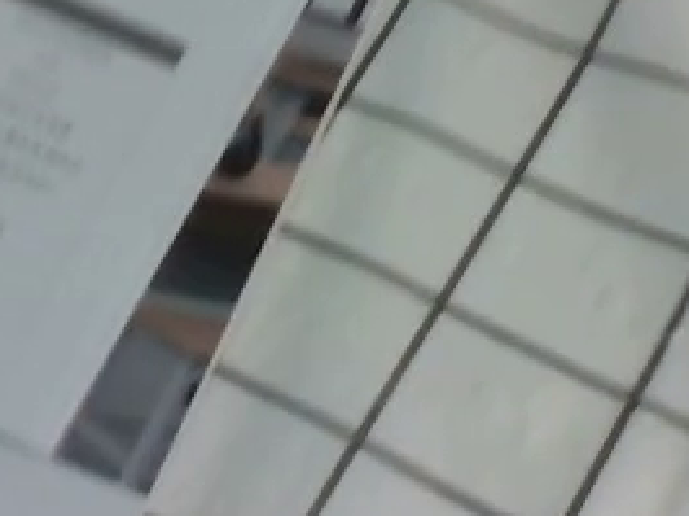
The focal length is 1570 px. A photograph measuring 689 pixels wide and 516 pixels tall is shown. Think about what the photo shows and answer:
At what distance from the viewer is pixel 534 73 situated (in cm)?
39.5

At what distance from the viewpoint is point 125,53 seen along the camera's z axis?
0.39 meters

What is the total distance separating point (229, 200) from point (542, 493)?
0.334 ft

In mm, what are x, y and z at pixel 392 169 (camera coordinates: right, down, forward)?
(12, -22, 385)

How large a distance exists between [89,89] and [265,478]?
4.30 inches

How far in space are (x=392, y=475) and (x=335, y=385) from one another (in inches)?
0.98

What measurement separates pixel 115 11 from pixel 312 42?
0.05 metres

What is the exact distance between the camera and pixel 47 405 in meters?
0.36

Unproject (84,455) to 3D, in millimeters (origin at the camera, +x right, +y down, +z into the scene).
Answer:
(-59, 45, 353)

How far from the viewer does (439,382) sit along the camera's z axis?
0.36m

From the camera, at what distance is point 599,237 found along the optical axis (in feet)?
1.23

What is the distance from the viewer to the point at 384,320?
0.37 metres

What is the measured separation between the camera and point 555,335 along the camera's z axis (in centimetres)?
36.4

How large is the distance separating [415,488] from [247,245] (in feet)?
0.23

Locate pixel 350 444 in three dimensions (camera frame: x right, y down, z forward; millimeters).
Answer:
(1, 42, 355)

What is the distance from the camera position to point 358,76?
39.7 centimetres

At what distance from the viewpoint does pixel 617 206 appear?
0.38 meters

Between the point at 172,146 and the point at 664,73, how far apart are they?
4.82 inches
